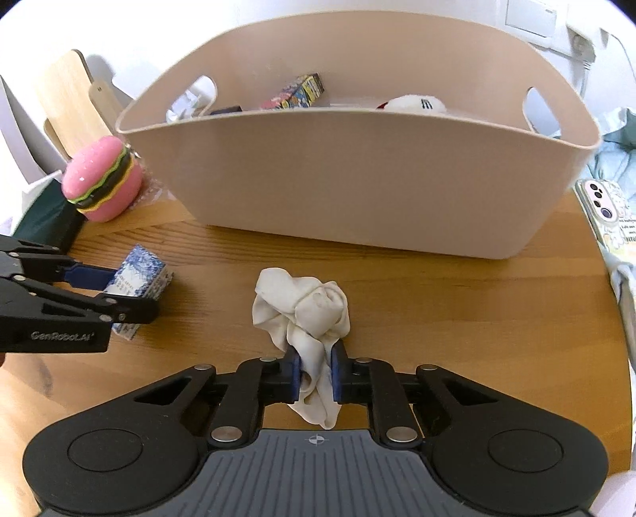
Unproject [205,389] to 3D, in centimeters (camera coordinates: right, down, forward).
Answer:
(-4.0, 4.3, 7.3)

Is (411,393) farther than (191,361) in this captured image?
No

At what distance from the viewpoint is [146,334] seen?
16.9 cm

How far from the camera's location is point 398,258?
0.561 feet

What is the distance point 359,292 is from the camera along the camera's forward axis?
16.5 centimetres

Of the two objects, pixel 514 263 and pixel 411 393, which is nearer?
pixel 411 393

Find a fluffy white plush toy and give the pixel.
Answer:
(413, 104)

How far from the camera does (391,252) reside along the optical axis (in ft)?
0.570

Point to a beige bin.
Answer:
[358, 179]

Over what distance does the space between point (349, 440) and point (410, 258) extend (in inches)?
5.60

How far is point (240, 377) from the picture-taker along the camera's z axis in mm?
79

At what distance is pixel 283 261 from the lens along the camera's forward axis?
0.598 feet

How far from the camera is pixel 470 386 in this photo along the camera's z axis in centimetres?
6.8

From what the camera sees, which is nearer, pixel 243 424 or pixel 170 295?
pixel 243 424

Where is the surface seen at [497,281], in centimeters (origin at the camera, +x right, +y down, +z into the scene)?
(13.7, 1.0, 15.0)

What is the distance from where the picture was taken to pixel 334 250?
18.0 cm

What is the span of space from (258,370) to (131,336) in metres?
0.164

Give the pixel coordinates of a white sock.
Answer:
[306,314]

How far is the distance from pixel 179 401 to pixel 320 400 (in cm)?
7.7

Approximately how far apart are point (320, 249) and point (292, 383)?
114 mm

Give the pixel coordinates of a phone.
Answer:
[602, 207]

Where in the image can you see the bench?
[437, 302]
